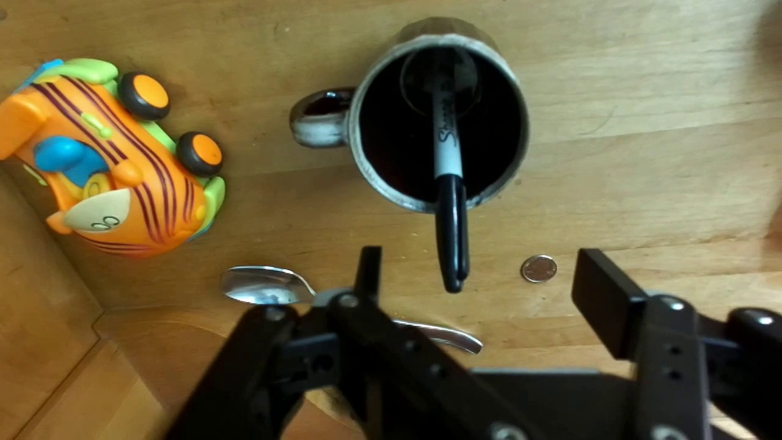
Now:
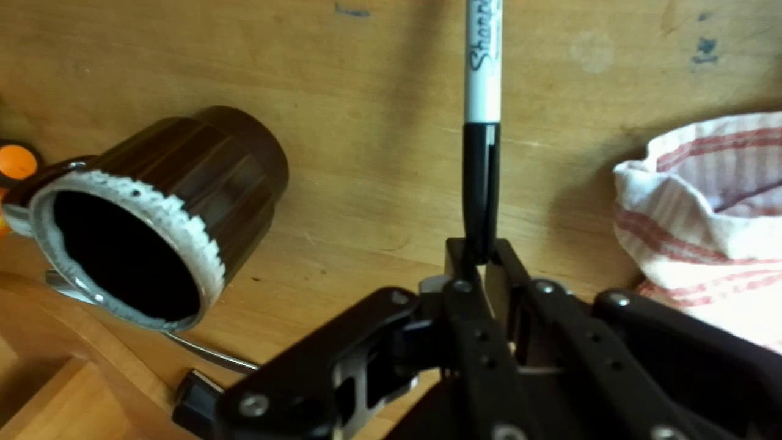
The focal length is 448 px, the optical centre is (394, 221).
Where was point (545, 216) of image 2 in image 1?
[750, 42]
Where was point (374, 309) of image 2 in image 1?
on the gripper
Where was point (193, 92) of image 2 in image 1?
[398, 18]
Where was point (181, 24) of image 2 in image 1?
out of view
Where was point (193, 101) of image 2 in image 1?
[397, 27]
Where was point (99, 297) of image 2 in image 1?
[391, 197]
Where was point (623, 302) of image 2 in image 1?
on the gripper
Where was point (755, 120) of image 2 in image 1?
out of view
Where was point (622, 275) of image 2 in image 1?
out of view
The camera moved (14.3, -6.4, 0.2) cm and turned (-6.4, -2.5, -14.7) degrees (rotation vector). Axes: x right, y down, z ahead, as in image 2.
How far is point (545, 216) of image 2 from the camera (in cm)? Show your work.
Match in image 1: (750, 42)
Lens distortion: small
With the camera's turn undone = (750, 42) rotated by (6.4, 2.5, 14.7) degrees = (843, 82)
Parallax in x = 843 - 545 = 298 px
Pixels from centre = 843 - 394 = 449 px
Depth = (focal length * move right - pixels from centre * move ahead) / parallax = (448 * 14.3 - 449 * 0.2) / 298 = (6406.4 - 89.8) / 298 = 6316.6 / 298 = 21.2 cm
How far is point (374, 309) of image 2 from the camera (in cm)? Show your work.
Match in image 1: it moves with the camera, so can't triangulate
Depth by eye: about 11.5 cm
